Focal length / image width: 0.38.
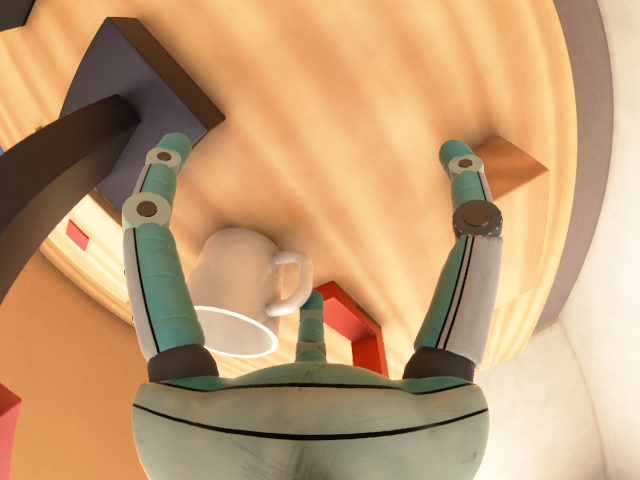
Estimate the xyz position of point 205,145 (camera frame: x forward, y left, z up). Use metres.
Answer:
(0.162, 0.088, 0.073)

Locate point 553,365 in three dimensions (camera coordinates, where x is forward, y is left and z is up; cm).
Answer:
(194.7, -334.4, -179.7)

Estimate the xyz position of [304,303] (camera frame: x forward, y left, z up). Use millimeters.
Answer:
(175, 11, -47)

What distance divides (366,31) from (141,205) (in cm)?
15.7

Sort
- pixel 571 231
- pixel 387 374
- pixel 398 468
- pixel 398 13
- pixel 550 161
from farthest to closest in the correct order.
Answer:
pixel 571 231, pixel 387 374, pixel 550 161, pixel 398 13, pixel 398 468

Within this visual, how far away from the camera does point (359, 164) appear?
6.96 inches

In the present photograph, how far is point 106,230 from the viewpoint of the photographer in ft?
0.65

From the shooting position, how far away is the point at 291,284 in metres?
0.27

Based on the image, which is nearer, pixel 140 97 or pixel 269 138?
pixel 140 97

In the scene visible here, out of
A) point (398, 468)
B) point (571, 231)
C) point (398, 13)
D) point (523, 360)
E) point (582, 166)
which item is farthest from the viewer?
point (523, 360)

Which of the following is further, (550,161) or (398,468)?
(550,161)

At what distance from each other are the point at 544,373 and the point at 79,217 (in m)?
4.36

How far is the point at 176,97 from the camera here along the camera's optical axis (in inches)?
4.19

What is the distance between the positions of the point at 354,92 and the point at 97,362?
22.42 inches

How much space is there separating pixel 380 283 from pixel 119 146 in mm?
280

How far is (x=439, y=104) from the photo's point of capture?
5.58 inches

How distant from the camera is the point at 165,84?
10.0 centimetres

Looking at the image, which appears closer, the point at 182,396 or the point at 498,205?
the point at 182,396

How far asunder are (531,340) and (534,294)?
3756mm

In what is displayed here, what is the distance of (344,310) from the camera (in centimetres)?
26.4

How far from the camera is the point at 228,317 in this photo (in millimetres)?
229

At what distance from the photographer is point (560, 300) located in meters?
1.94

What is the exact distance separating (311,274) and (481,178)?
134 millimetres
